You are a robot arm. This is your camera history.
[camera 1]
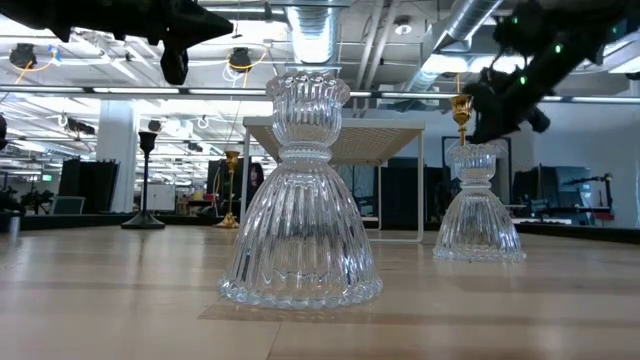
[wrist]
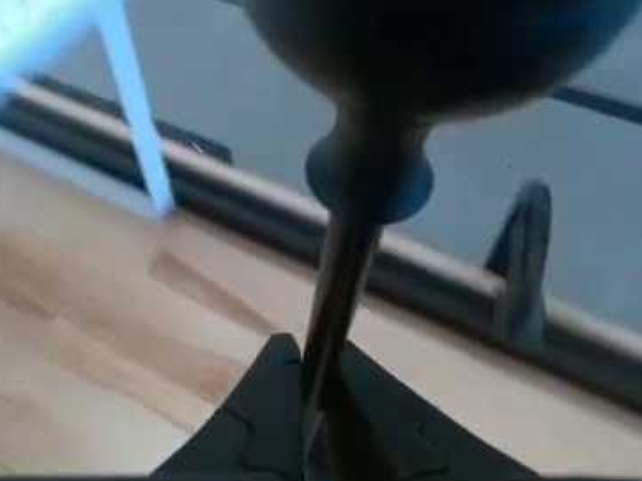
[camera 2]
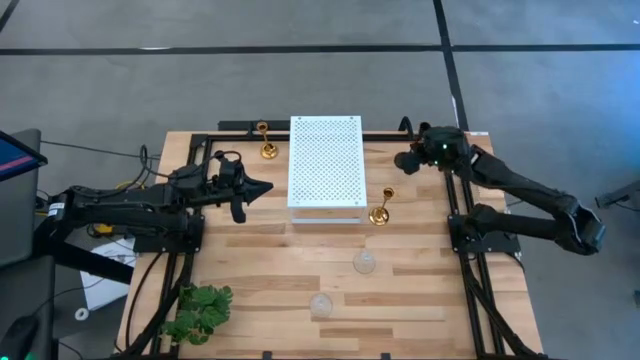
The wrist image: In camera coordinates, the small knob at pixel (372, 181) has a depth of 7.0cm.
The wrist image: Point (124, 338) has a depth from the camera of 29.8cm.
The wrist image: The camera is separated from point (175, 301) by 31.3cm.
